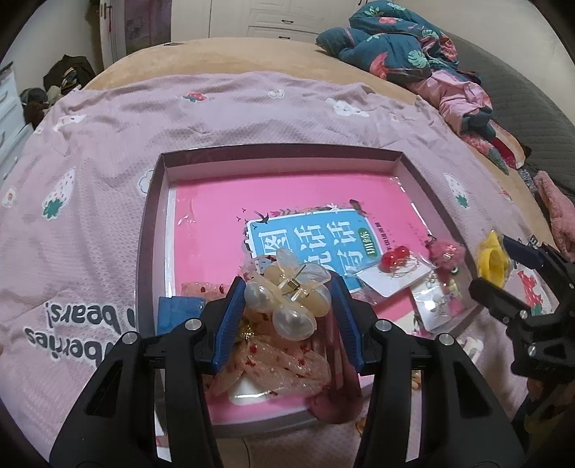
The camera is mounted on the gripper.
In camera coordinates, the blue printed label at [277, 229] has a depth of 198 mm.
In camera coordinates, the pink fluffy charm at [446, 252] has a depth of 189 mm.
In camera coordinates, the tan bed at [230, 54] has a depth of 617 mm.
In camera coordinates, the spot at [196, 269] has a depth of 164 mm.
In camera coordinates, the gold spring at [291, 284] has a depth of 107 mm.
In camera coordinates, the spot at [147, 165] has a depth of 203 mm.
